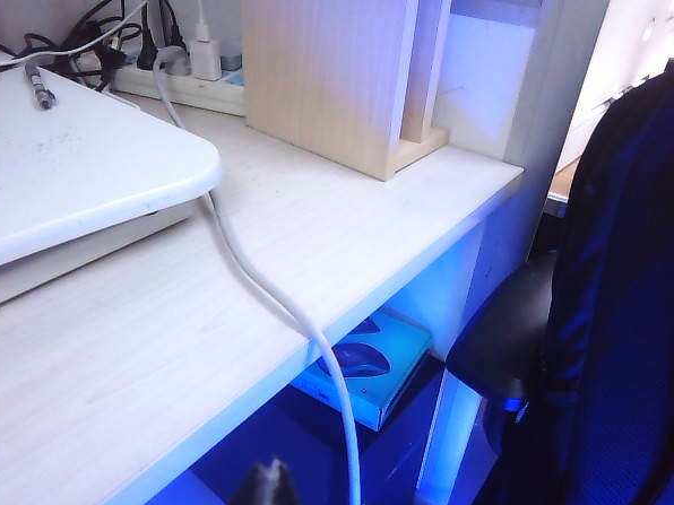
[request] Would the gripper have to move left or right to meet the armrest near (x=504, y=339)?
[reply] right
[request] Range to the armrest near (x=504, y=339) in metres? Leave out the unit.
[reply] 0.448
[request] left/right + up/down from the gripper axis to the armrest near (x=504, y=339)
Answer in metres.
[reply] right: 0.166, then down: 0.189
